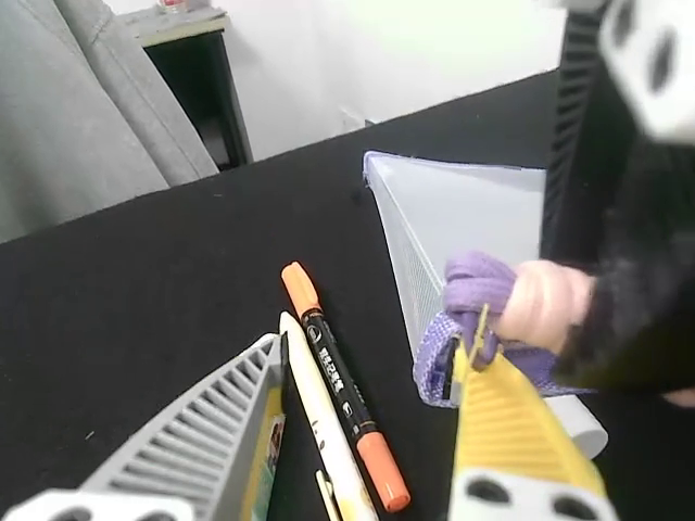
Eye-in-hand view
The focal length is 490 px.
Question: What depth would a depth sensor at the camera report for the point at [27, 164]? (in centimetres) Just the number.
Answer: 48.7

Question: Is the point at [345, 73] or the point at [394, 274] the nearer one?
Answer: point at [394, 274]

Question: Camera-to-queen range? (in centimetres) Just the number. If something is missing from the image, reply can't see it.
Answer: can't see it

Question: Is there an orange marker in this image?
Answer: Yes.

